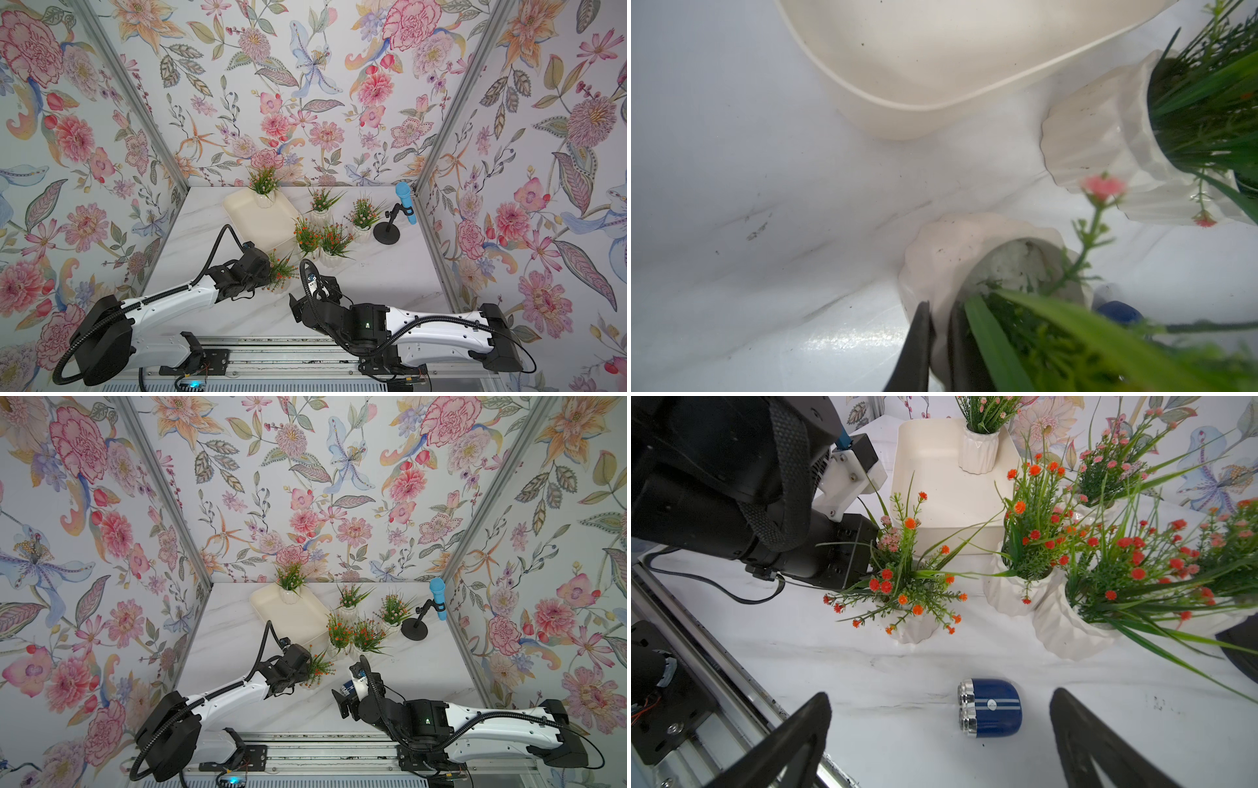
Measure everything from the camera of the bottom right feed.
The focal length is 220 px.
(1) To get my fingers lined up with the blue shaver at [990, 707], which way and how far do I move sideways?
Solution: 0.058 metres right.
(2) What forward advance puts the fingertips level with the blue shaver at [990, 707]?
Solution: 0.100 metres.
